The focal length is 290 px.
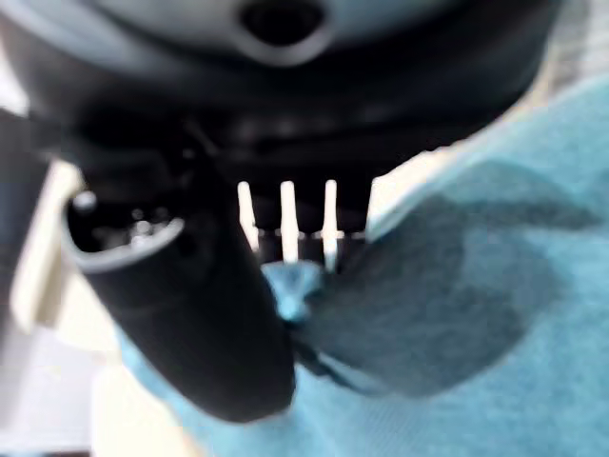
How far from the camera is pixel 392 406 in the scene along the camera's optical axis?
0.281ft

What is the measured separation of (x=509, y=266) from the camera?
8.6cm

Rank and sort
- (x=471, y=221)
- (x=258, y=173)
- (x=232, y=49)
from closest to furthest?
(x=232, y=49), (x=258, y=173), (x=471, y=221)

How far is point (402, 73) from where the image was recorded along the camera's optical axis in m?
0.043

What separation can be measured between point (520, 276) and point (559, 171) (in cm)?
3.6

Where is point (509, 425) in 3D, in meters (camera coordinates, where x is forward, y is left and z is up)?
(0.074, -0.053, -0.048)

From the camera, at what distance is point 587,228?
81mm

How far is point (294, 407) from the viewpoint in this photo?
102 mm

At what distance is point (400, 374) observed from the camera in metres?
0.085

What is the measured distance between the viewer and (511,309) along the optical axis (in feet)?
0.269

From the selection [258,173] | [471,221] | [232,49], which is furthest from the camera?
[471,221]

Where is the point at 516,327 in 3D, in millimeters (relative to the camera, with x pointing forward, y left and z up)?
(81, -60, -25)

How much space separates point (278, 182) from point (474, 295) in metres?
0.067

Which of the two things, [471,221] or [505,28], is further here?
[471,221]

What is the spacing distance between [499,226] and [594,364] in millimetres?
42

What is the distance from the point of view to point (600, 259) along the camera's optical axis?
76 millimetres

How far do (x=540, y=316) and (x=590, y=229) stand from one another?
29 millimetres

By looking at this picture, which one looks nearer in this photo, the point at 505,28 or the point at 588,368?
the point at 505,28

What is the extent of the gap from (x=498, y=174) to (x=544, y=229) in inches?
0.88

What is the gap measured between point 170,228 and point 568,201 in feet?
0.356

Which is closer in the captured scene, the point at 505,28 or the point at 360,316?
the point at 505,28

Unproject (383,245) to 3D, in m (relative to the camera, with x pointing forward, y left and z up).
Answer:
(0.101, -0.028, -0.002)

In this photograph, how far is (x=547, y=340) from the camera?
77 mm
